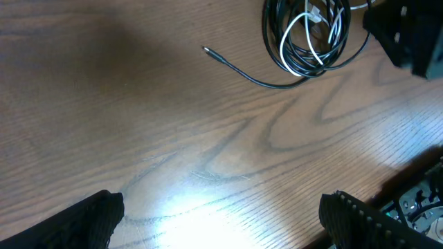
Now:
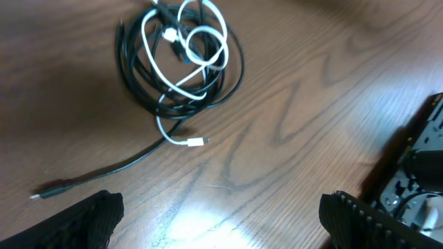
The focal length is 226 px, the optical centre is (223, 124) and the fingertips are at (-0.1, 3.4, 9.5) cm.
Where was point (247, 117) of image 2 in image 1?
[297, 90]
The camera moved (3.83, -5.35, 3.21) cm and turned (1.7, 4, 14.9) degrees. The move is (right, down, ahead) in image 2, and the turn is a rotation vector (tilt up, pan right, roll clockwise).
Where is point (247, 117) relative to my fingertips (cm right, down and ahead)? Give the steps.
In image 1: (297, 90)
Lens distortion: small
Without the rotation = (297, 90) rotated by (-1.7, -4, -14.9) degrees = (270, 82)
Disparity in y = 82 − 117 = -35 px
Pixels from centre = 82 − 124 = -42 px
Depth = (focal length × move down − pixels from centre × move ahead) ÷ disparity = (226 × (-5.35) − (-42) × 3.21) ÷ (-35) = (-1209.1 − (-134.82)) ÷ (-35) = -1074.28 ÷ (-35) = 30.7 cm
Right of the camera = (x − centre x) × depth ÷ focal length = (247 − 223) × 30.7 ÷ 226 = 3.3 cm
Down from the camera = (y − centre y) × depth ÷ focal length = (117 − 124) × 30.7 ÷ 226 = -1.0 cm
Offset = (right, down, depth) − fingertips = (3.3, -1.0, 30.7) − (-0.1, 3.4, 9.5) = (3.4, -4.4, 21.2) cm
Between the fingers? no
